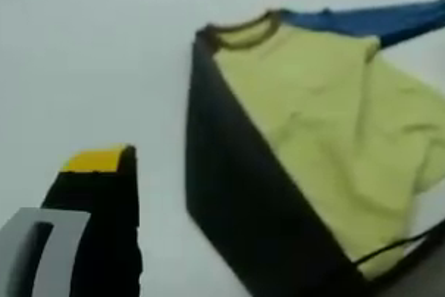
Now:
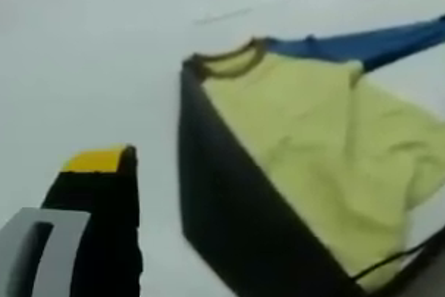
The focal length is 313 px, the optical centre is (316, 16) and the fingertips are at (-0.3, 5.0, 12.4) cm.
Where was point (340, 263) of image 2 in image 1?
[342, 246]
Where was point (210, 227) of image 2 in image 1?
[215, 202]
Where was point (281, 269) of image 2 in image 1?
[283, 250]
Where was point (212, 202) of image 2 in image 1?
[218, 178]
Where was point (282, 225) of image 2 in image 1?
[287, 204]
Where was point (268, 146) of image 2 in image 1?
[278, 121]
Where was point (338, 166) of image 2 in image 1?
[348, 145]
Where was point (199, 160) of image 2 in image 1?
[207, 135]
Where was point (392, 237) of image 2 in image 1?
[397, 222]
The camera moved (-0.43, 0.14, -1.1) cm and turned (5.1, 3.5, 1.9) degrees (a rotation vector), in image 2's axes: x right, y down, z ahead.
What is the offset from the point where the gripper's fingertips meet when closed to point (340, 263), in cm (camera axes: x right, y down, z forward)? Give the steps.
In image 1: (342, 246)
Lens distortion: too large to triangulate
Depth ≈ 22.3 cm
Right of the camera ≈ 2.2 cm
Down from the camera ≈ 23.0 cm
Offset = (right, down, depth) - fingertips = (2.2, 23.0, 22.3) - (-0.3, 5.0, 12.4) = (2.5, 18.0, 9.9) cm
If I closed now, would that point be between the fingertips? no
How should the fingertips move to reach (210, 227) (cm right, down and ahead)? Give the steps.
In image 1: (215, 202)
Lens distortion: too large to triangulate
Depth ≈ 24.6 cm
Right of the camera ≈ -10.5 cm
Down from the camera ≈ 21.0 cm
Offset = (right, down, depth) - fingertips = (-10.5, 21.0, 24.6) - (-0.3, 5.0, 12.4) = (-10.2, 16.0, 12.2) cm
If I closed now, would that point be between the fingertips? no
